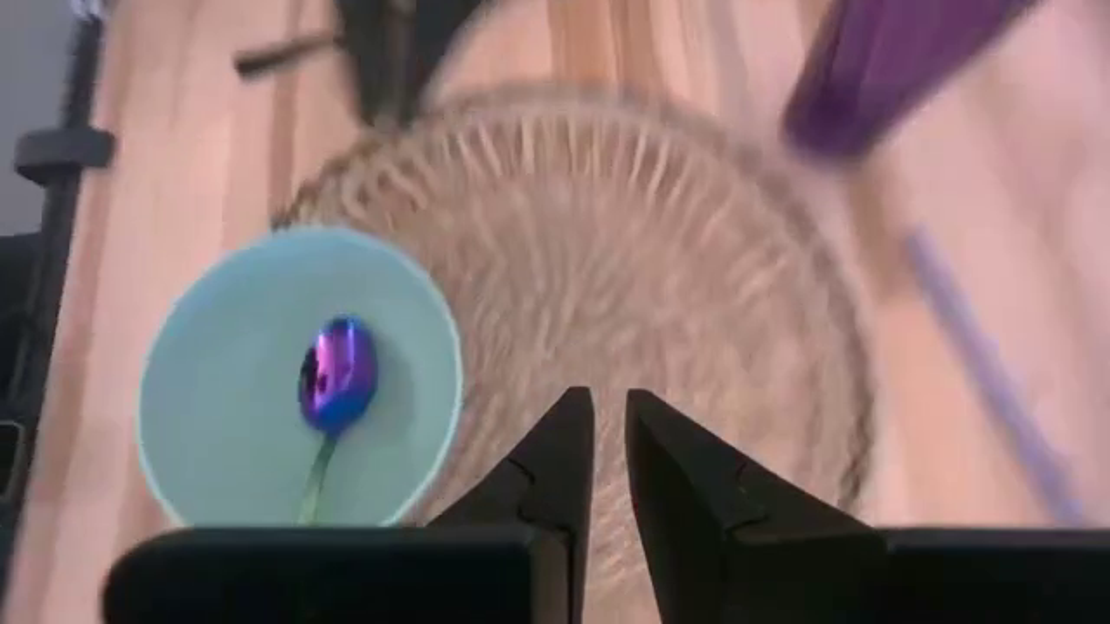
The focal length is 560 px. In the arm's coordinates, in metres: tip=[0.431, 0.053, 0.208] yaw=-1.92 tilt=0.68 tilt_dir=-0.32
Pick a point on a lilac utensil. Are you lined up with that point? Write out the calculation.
Lilac utensil: pixel (337, 389)
Going straight down, the gripper lands at: (585, 467)
Gap right in the image ≈ -0.127 m
Gap up in the image ≈ 0.036 m
Image right, in the arm's axes = (cos(yaw), sin(yaw)) = (cos(-1.92), sin(-1.92)) = (-0.342, -0.940)
Image up, in the arm's axes = (-sin(yaw), cos(yaw)) = (0.940, -0.342)
Move = gap right · image right + gap up · image up = -0.127 · (-0.342, -0.940) + 0.036 · (0.940, -0.342) = (0.077, 0.107) m
Target = tip + move = (0.431, 0.053) + (0.077, 0.107) = (0.508, 0.160) m
Distance to move = √(0.077² + 0.107²) = 0.132 m
Lined up (within 0.02 m)? 0.132 ≥ 0.02, so no
